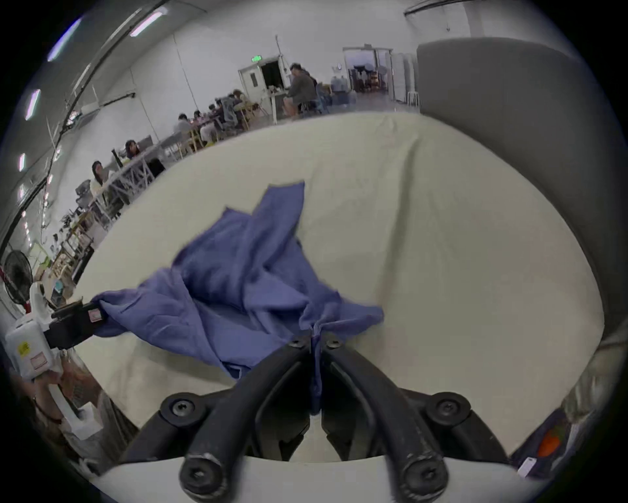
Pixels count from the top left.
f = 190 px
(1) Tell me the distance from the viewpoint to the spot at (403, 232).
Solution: Around 10.0 inches.
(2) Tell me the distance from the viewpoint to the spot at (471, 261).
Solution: Around 7.8 inches.
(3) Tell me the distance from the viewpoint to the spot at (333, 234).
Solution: Around 10.8 inches.
